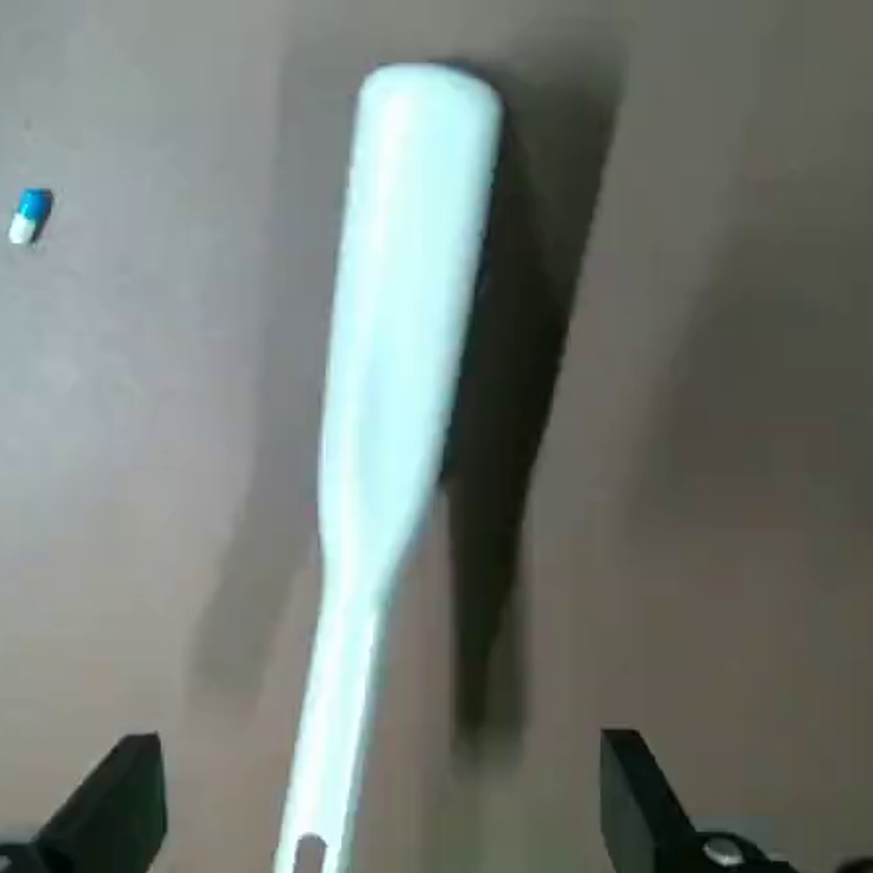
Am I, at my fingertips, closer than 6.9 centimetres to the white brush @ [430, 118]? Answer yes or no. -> no
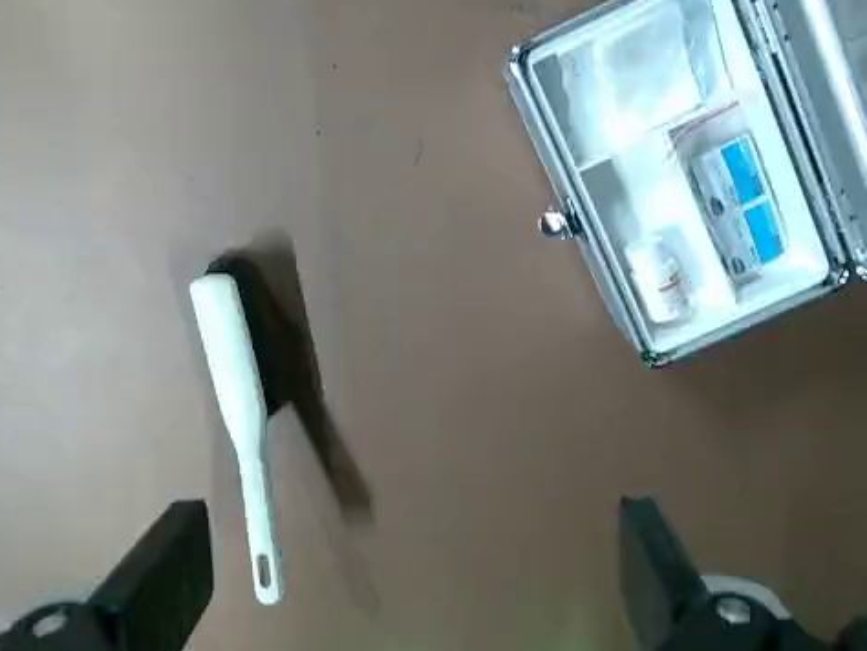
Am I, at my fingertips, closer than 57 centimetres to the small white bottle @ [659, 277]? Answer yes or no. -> yes
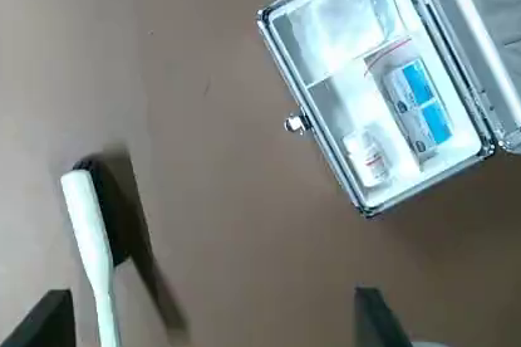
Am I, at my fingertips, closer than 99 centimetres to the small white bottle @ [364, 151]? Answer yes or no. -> yes
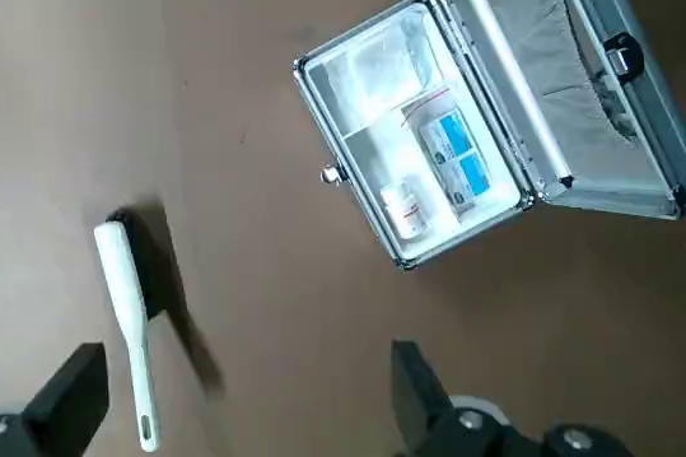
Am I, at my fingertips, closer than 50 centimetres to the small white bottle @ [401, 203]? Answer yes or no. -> yes
